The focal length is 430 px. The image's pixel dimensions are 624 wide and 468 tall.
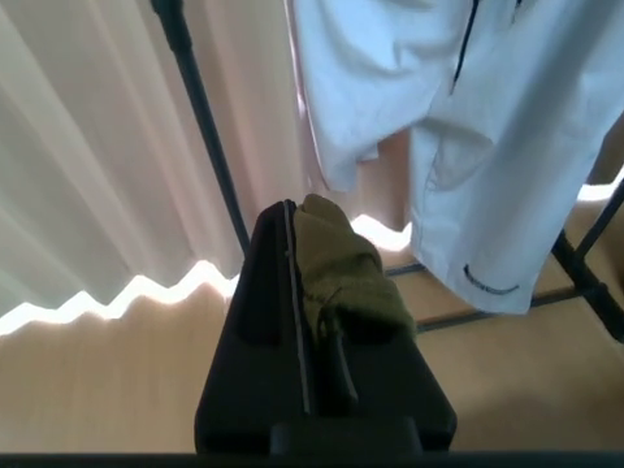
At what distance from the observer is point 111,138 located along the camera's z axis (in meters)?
0.763

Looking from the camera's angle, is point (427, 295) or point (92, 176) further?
point (427, 295)

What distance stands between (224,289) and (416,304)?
503 millimetres

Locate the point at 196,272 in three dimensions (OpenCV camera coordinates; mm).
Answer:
(-326, 106, 1176)

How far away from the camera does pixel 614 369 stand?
0.948 meters

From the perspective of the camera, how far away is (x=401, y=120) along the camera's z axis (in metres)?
0.626

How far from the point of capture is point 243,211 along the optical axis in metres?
1.025

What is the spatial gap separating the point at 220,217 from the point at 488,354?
2.193ft

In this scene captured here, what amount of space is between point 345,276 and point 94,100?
29.90 inches

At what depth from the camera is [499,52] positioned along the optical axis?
1.560ft

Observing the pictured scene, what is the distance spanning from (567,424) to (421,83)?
29.12 inches

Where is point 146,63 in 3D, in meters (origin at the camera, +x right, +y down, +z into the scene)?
(-0.271, -0.280, 0.671)

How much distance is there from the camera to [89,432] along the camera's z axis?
0.966m

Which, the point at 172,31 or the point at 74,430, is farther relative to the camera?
the point at 74,430

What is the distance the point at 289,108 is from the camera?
76.3cm

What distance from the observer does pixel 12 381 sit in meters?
1.047

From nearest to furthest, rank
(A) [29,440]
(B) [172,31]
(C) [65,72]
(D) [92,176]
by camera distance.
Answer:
(B) [172,31]
(C) [65,72]
(D) [92,176]
(A) [29,440]

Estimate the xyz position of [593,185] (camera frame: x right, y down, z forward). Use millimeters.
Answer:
(742, -131, 1221)

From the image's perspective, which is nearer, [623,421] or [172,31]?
[172,31]

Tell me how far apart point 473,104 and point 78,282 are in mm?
985

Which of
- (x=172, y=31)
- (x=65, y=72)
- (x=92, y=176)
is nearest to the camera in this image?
(x=172, y=31)

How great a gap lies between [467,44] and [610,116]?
0.521 ft

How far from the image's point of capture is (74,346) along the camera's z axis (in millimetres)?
1094
